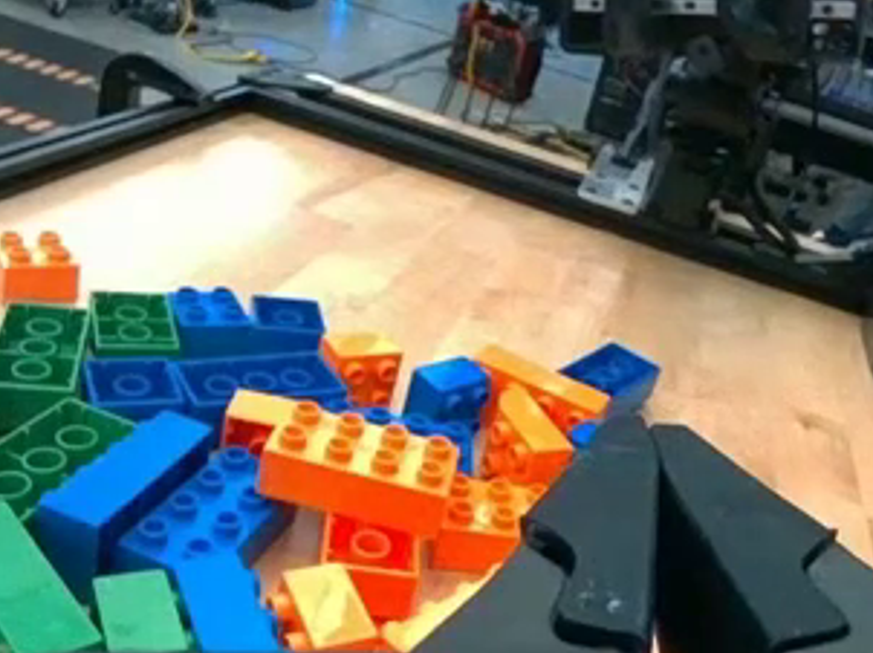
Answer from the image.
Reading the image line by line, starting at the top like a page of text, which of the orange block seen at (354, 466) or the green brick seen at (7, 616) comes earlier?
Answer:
The orange block
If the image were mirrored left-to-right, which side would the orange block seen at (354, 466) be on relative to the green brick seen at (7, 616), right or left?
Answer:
Left
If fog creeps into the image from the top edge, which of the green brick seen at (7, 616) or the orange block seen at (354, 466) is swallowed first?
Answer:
The orange block
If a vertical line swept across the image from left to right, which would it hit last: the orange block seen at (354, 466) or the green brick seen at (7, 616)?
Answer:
The orange block
